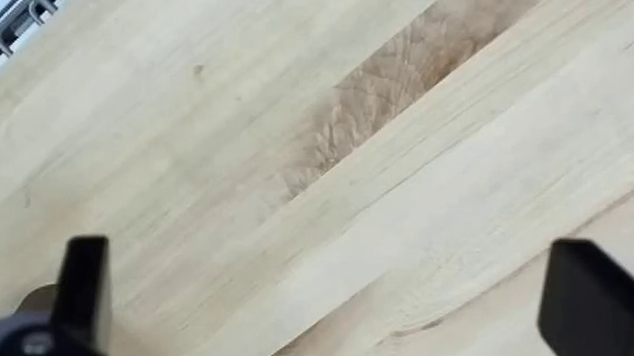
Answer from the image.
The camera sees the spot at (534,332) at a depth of 23.8 inches.
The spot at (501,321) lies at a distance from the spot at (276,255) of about 6.6 inches.
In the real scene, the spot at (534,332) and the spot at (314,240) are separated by 6.8 inches, point to point.
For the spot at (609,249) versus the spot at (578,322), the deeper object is the spot at (609,249).
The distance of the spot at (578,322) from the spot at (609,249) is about 17.8 inches.
